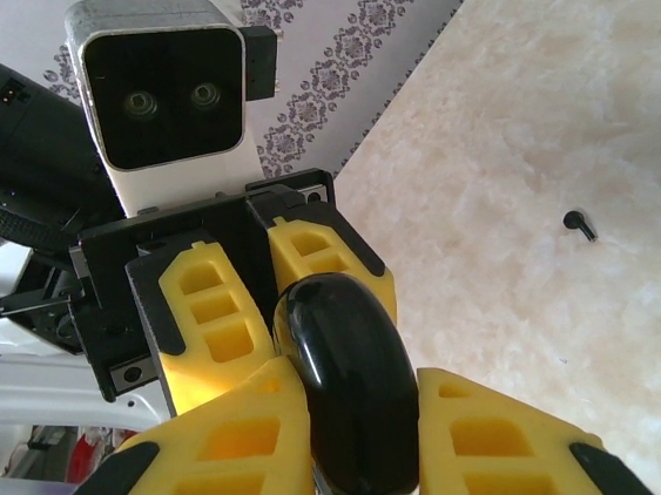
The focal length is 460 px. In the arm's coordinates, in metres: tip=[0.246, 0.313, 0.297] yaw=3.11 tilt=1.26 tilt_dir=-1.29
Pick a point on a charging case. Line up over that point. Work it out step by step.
Charging case: at (350, 382)
Going straight down, the gripper lands at: (367, 392)
Error right in the picture: about 0.009 m, after correcting for the viewing angle (in raw pixels, the point is left of the landing spot)
Error up in the picture: about -0.005 m, after correcting for the viewing angle (in raw pixels, the point is above the landing spot)
Picture right, in the arm's axes = (cos(yaw), sin(yaw)) = (cos(3.11), sin(3.11)) = (-1.000, 0.032)
Picture up, in the arm's axes = (-sin(yaw), cos(yaw)) = (-0.032, -1.000)
Move = error right * picture right + error up * picture up = 0.009 * (-1.000, 0.032) + (-0.005) * (-0.032, -1.000) = (-0.009, 0.005) m
Goal = tip + move = (0.246, 0.313) + (-0.009, 0.005) = (0.237, 0.318) m
Distance to move = sqrt((-0.009)^2 + 0.005^2) = 0.010 m
Lined up before the move (within 0.02 m)? 0.010 < 0.02, so yes
